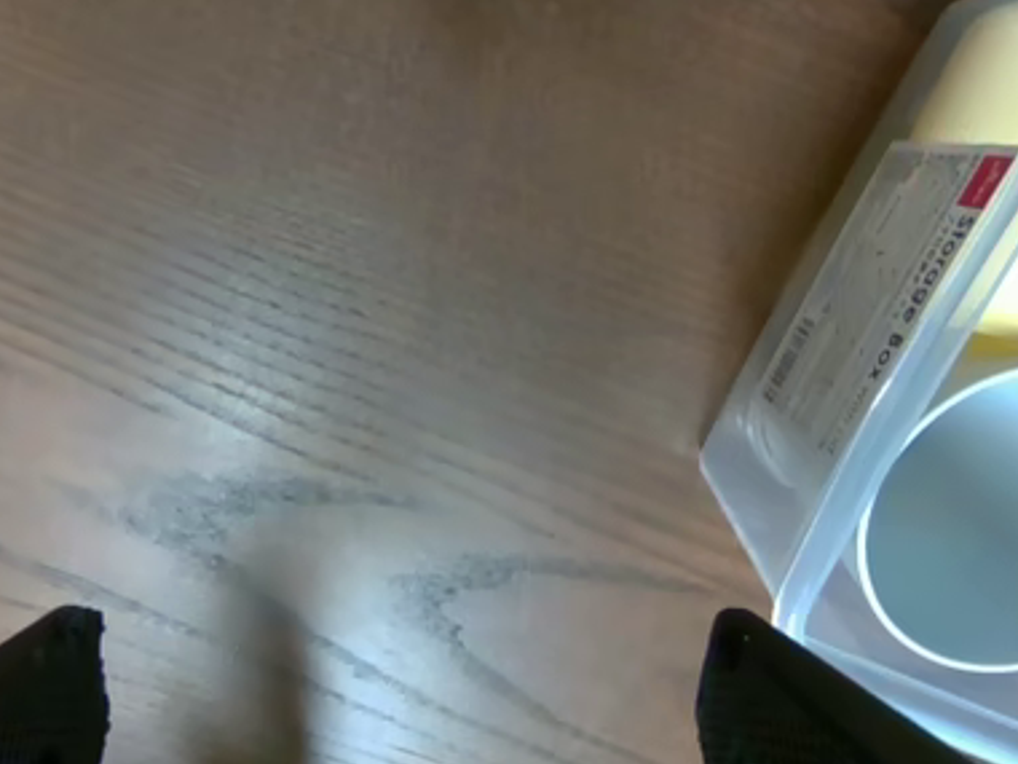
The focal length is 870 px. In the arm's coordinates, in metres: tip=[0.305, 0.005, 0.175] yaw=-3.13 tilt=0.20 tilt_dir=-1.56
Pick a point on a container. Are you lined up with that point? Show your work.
Container: at (813, 373)
Going straight down, the gripper lands at: (386, 306)
Offset right in the picture ~ 0.117 m
Offset up in the picture ~ -0.008 m
Picture right, in the arm's axes = (cos(yaw), sin(yaw)) = (cos(-3.13), sin(-3.13)) = (-1.000, -0.012)
Picture up, in the arm's axes = (-sin(yaw), cos(yaw)) = (0.012, -1.000)
Move = offset right * picture right + offset up * picture up = 0.117 * (-1.000, -0.012) + (-0.008) * (0.012, -1.000) = (-0.117, 0.007) m
Goal = tip + move = (0.305, 0.005) + (-0.117, 0.007) = (0.188, 0.012) m
Length of the move = sqrt((-0.117)**2 + 0.007**2) = 0.117 m
Lined up (within 0.02 m)? 0.117 >= 0.02, so no
